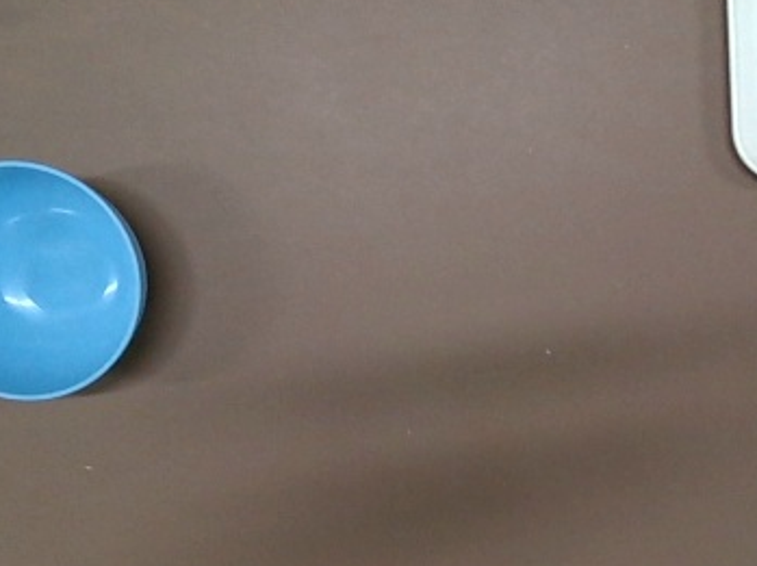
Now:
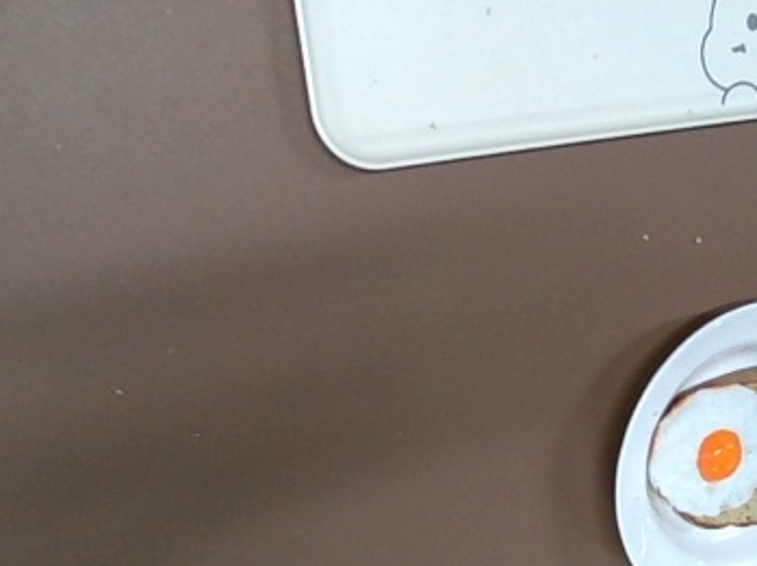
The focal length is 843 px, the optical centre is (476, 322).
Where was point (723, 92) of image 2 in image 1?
out of view
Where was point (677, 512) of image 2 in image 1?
out of view
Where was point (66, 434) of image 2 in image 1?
[504, 382]
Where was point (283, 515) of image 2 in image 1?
[664, 480]
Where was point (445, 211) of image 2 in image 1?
out of view
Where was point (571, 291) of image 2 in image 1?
out of view
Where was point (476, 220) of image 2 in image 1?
out of view
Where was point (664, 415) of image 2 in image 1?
out of view
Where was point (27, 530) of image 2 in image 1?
[465, 455]
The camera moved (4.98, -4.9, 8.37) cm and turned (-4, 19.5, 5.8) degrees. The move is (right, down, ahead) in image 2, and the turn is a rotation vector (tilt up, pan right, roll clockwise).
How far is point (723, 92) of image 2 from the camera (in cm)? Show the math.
In image 1: out of view, so can't triangulate
Estimated depth ≈ 53.3 cm
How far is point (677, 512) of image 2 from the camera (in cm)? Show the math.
In image 1: out of view, so can't triangulate
Estimated depth ≈ 56.3 cm
